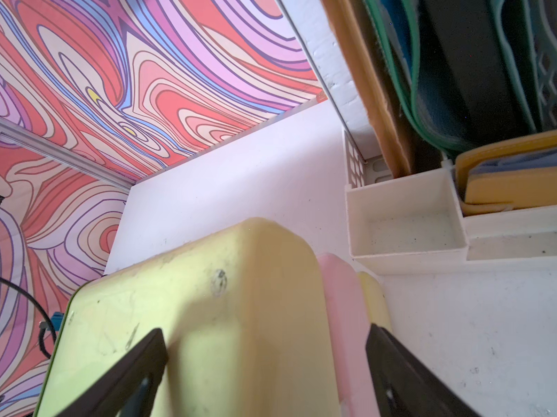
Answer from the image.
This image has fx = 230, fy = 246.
Question: please estimate depth for the point at (219,23)
[m] Reply in plain English.
Answer: Its depth is about 0.363 meters.

Question: In this image, which is closer: the point at (167,93) or the point at (132,38)? Reply in plain English.
Answer: The point at (132,38) is the nearer one.

Question: The point at (469,191) and the point at (312,124): which of them is farther from the lens? Reply in plain English.
Answer: Farther: the point at (312,124)

Question: Which one is less deep in the scene, the point at (459,298) or the point at (2,29)? Reply in plain English.
Answer: Should be the point at (459,298).

Question: Determine the distance from the point at (132,38) to the point at (459,298). [m] Reply in plain English.
Answer: Around 0.579 meters, point to point.

